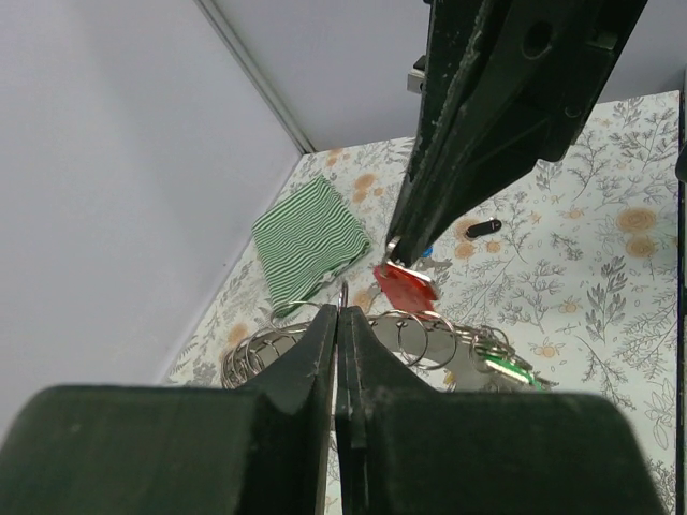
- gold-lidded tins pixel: No gold-lidded tins in view
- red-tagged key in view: Yes
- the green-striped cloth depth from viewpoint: 748 millimetres
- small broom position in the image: Not in frame
